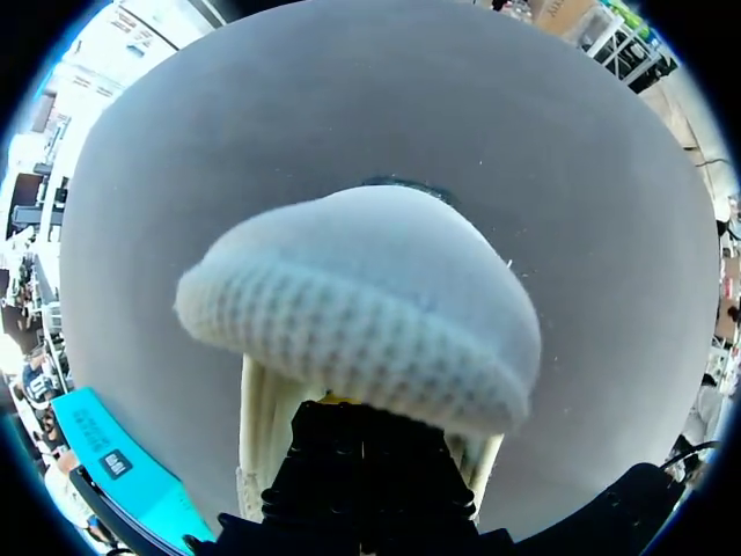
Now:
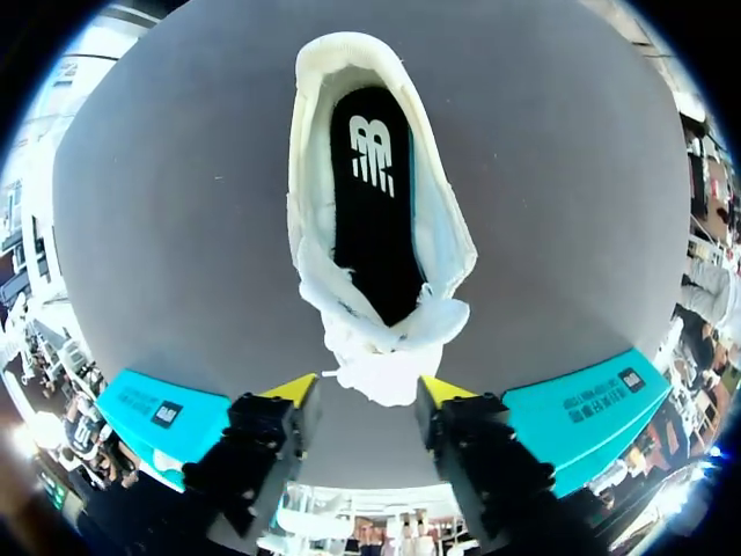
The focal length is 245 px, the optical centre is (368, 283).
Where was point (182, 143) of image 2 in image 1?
[167, 215]
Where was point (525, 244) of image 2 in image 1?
[546, 451]
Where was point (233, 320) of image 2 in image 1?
[195, 438]
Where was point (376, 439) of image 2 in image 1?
out of view
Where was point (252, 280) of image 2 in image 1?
[219, 421]
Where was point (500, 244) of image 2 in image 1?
[519, 455]
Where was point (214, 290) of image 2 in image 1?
[178, 403]
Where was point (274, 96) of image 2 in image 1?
[281, 200]
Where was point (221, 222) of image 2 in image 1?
[191, 346]
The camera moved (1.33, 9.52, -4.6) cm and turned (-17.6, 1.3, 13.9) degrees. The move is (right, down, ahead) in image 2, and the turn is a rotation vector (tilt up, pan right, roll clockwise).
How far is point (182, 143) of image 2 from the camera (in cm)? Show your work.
Match in image 1: (167, 215)
Lens distortion: too large to triangulate
Depth: about 17.6 cm
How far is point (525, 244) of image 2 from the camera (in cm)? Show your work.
Match in image 1: (546, 451)
Lens distortion: too large to triangulate
Depth: about 20.7 cm
